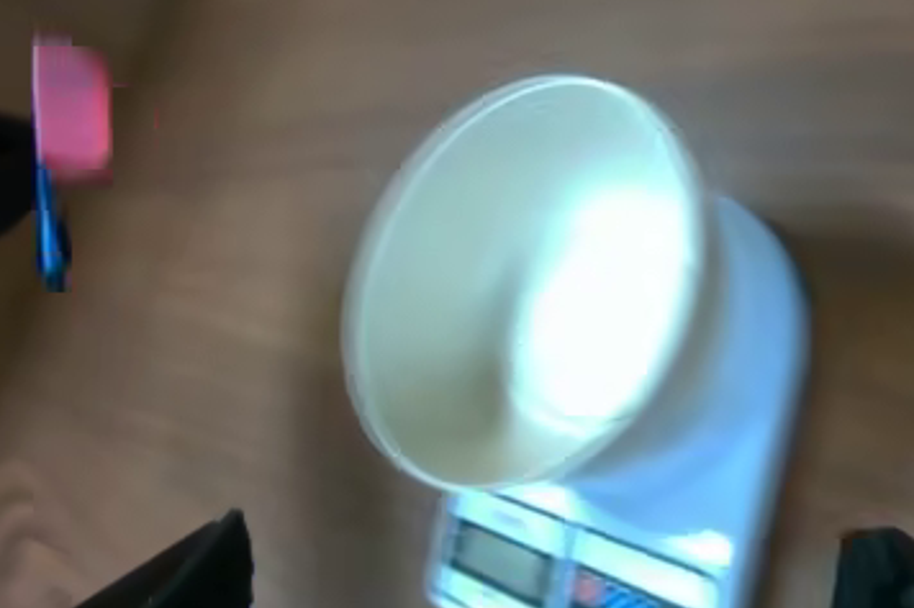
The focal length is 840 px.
The fingertips will meet the scale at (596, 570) after a gripper-frame move of 16mm right, 193mm down and 192mm forward.
Along where the gripper points, the separation between its tips and the white bowl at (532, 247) is 292mm.
With respect to the gripper tips, the lateral displacement of the white bowl is 13mm left.
